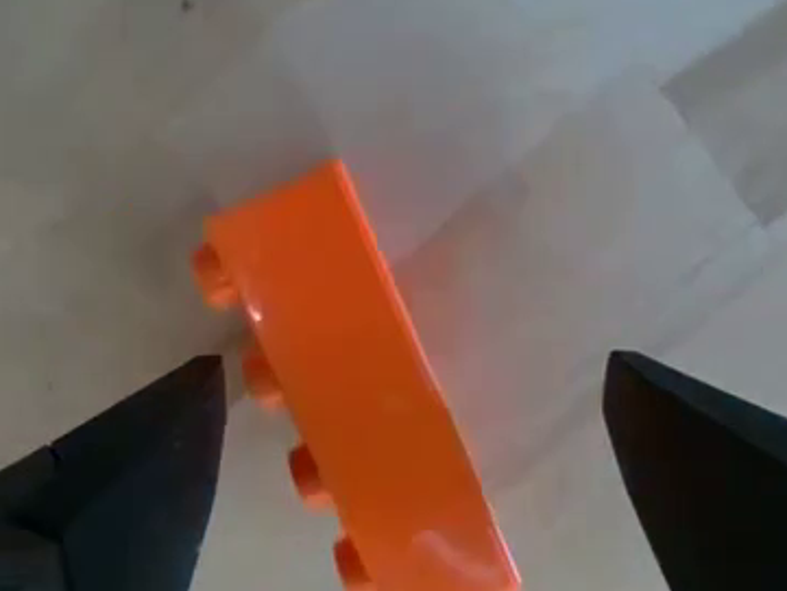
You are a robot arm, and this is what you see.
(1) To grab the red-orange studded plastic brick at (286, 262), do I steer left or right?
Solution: Left.
